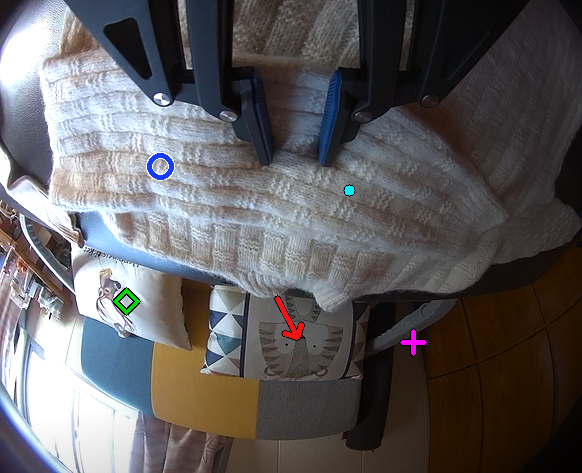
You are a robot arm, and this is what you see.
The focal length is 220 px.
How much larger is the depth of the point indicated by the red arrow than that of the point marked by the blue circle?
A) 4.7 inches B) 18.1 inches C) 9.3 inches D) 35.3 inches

B

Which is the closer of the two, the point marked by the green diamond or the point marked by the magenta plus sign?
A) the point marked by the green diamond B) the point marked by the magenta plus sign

A

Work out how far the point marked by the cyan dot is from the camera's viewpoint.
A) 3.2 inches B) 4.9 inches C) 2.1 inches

B

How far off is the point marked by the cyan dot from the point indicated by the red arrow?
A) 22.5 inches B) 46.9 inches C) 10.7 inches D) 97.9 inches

A

